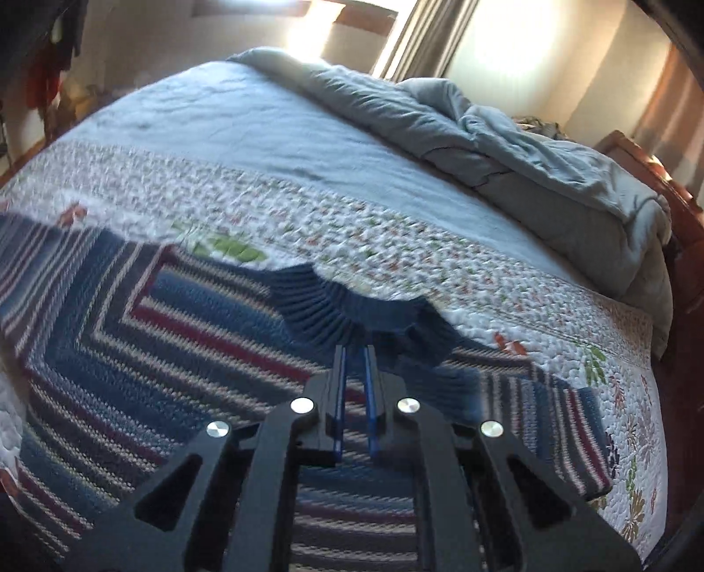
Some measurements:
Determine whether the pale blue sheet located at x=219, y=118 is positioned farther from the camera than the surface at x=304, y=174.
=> Yes
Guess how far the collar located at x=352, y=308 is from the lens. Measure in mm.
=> 247
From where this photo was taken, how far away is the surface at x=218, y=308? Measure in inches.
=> 8
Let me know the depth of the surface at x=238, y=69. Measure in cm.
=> 74
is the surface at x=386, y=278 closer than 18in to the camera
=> Yes
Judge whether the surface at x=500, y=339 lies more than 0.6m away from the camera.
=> No
